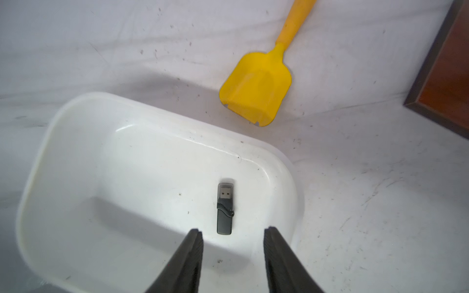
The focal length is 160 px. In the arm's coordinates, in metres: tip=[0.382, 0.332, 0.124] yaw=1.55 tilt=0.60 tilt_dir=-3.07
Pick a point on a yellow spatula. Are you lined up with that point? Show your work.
Yellow spatula: at (254, 88)
Going straight down, the gripper lands at: (237, 202)
Gap right in the image ≈ 0.020 m
Gap up in the image ≈ 0.124 m
Image right, in the arm's axes = (cos(yaw), sin(yaw)) = (cos(1.55), sin(1.55)) = (0.021, 1.000)
Image up, in the arm's axes = (-sin(yaw), cos(yaw)) = (-1.000, 0.021)
Move = gap right × image right + gap up × image up = 0.020 × (0.021, 1.000) + 0.124 × (-1.000, 0.021) = (-0.124, 0.023) m
Target = tip + move = (0.382, 0.332) + (-0.124, 0.023) = (0.258, 0.355) m
Distance to move = √((-0.124)² + 0.023²) = 0.126 m
Lined up (within 0.02 m)? 0.126 ≥ 0.02, so no
